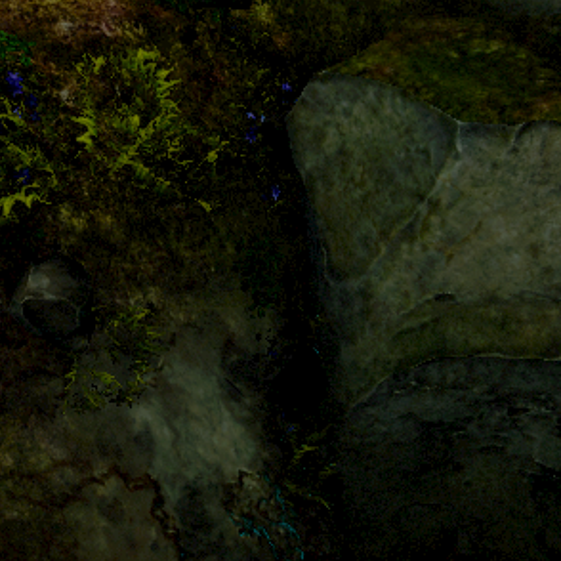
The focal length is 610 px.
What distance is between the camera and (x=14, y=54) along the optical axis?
5.35 m

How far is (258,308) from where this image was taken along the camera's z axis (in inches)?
255

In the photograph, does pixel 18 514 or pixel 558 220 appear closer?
pixel 558 220

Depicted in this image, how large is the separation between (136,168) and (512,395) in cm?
460

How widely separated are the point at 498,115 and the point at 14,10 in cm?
421

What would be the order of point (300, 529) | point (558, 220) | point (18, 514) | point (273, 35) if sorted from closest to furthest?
point (558, 220) → point (18, 514) → point (273, 35) → point (300, 529)

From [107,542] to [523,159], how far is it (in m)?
5.01

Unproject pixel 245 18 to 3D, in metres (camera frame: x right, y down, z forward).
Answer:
(-0.34, -2.77, 6.35)

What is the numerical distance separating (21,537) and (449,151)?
4.89 meters

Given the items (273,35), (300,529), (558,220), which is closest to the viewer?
(558,220)

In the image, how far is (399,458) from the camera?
7559 mm

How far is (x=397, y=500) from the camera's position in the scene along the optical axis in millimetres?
7834

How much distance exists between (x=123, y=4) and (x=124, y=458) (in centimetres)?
419

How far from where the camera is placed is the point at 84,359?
18.0ft

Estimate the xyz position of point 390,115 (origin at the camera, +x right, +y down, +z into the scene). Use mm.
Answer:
(1045, -1557, 5554)

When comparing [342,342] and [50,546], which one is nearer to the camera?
[50,546]

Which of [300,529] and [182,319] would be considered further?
[300,529]

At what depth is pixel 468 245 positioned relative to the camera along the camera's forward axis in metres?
5.48

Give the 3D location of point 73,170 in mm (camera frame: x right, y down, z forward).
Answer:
(-1721, -952, 5396)

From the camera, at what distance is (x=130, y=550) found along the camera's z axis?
5960 millimetres

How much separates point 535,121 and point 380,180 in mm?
1546

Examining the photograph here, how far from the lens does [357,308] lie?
635cm

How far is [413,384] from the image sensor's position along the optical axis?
6.59 meters
